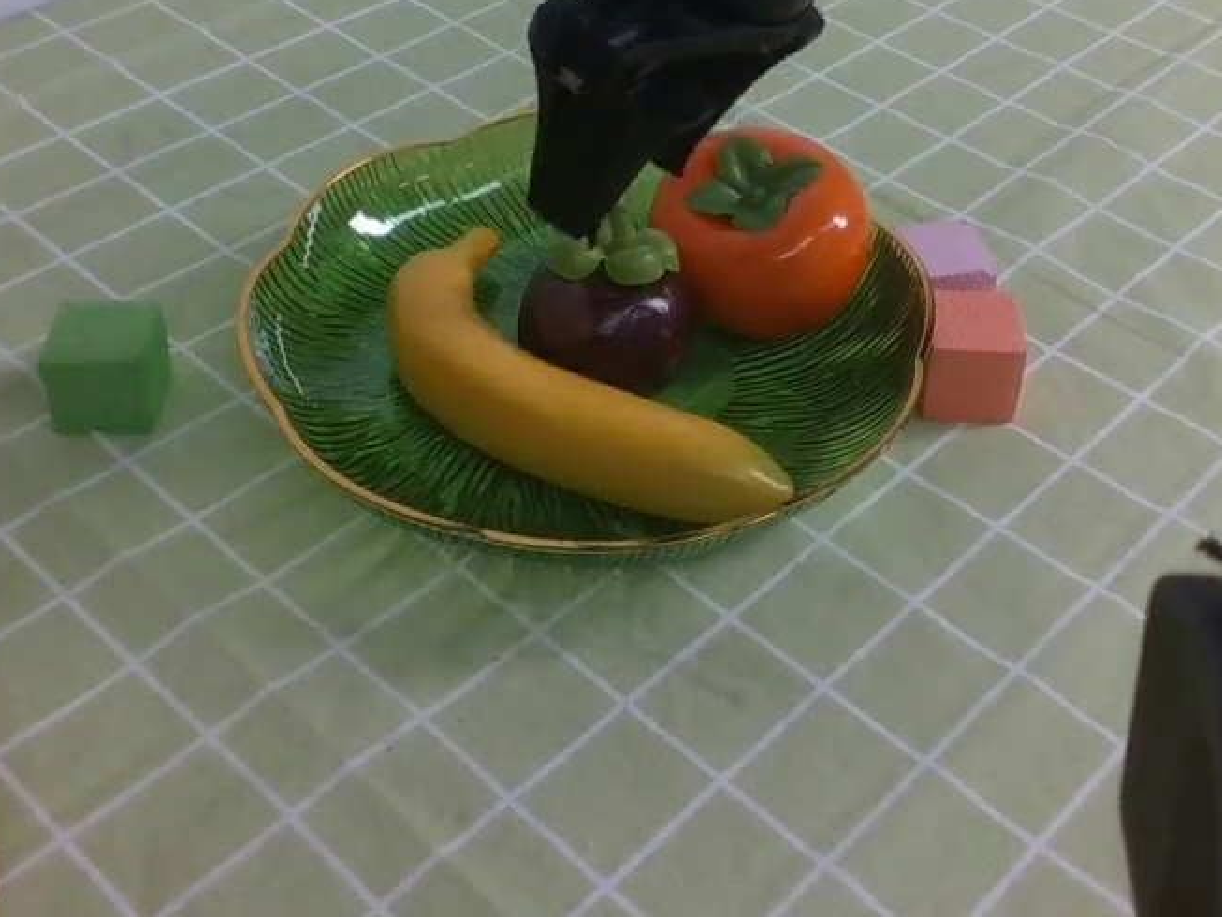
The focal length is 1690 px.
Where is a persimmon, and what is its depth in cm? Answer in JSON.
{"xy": [758, 212], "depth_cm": 59.9}
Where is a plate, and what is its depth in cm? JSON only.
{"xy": [816, 395], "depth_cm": 59.9}
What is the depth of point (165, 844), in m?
0.467
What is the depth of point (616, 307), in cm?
57.7
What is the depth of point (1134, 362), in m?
0.630
